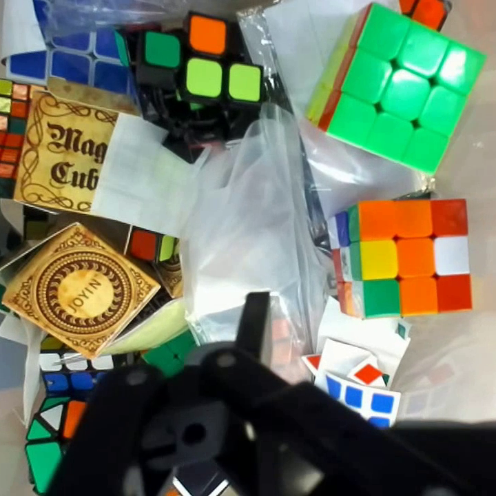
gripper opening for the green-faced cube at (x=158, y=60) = 2 centimeters
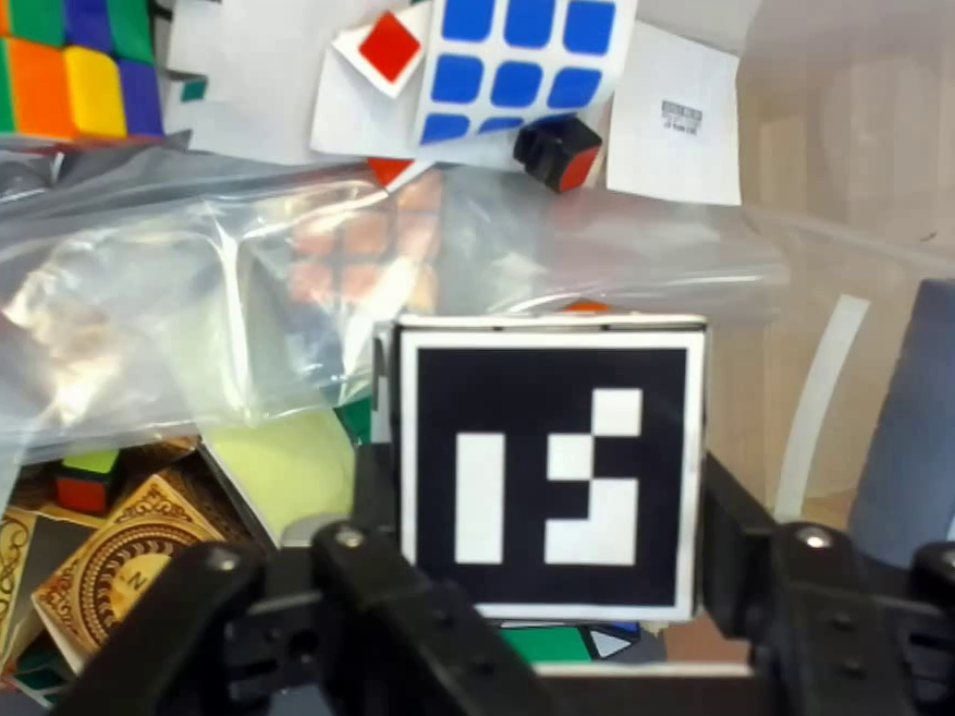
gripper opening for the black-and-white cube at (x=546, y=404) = 5 centimeters
